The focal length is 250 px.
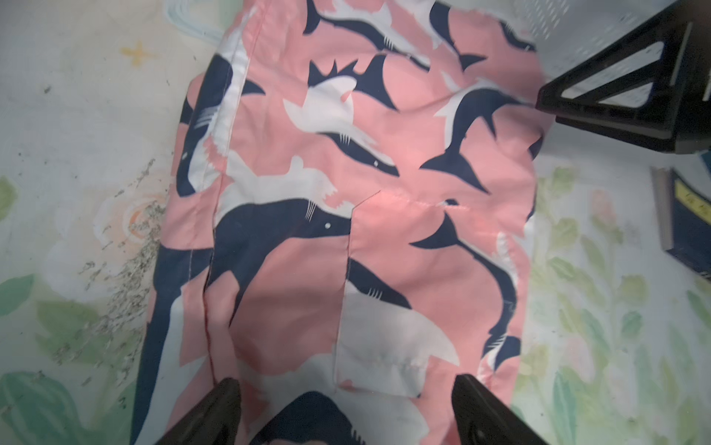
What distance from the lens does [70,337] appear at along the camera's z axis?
135 millimetres

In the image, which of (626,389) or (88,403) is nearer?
(88,403)

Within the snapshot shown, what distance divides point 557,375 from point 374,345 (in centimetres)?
19.2

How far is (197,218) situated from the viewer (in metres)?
0.128

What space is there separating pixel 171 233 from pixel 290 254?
60 millimetres

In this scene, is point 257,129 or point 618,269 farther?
point 618,269

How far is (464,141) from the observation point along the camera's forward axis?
0.203m

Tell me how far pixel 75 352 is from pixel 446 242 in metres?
0.226

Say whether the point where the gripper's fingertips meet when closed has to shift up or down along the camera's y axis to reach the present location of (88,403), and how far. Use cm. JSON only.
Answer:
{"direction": "down", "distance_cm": 3.2}

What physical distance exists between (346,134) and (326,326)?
0.125m

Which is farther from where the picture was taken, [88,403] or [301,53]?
[301,53]

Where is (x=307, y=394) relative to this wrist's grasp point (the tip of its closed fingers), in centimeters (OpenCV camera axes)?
(-2.2, 2.7, 3.3)

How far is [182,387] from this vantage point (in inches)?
4.25

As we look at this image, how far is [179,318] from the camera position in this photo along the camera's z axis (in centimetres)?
11.5

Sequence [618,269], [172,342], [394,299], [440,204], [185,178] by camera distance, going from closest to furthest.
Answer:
[172,342], [185,178], [394,299], [440,204], [618,269]

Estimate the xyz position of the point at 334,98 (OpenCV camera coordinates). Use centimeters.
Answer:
(-1.1, -9.7, 19.0)

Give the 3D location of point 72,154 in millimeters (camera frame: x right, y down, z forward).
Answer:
(-180, -49, 161)

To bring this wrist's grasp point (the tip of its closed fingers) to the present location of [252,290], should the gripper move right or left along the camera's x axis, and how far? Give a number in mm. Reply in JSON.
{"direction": "left", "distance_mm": 54}

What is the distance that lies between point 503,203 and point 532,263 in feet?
0.301

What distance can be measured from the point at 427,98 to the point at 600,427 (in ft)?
0.993

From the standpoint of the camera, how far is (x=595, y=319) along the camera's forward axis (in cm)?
24.7

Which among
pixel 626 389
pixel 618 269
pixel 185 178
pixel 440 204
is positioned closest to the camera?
pixel 185 178

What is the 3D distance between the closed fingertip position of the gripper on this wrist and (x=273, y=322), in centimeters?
5.7

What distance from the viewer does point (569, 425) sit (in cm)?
20.4

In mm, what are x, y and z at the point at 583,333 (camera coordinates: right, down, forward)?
(224, 89, 237)

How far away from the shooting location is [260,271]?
14.2 cm

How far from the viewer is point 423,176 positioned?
0.191m
